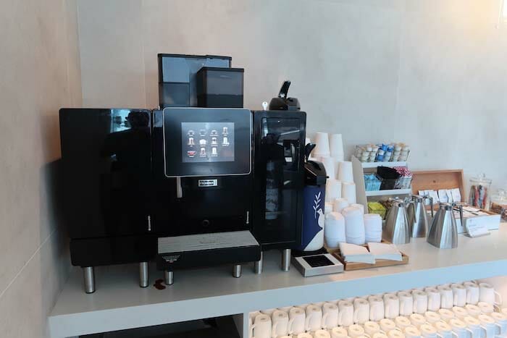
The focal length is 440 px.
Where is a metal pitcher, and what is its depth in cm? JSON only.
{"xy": [445, 227], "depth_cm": 191.2}
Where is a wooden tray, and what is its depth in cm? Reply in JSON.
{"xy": [365, 264], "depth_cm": 169.1}
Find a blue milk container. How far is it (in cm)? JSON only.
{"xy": [313, 207], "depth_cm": 167.1}
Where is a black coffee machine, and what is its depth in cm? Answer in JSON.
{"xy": [184, 178], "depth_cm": 147.2}
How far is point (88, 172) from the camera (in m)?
1.40
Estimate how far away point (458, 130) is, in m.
2.53
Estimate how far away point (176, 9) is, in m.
1.96
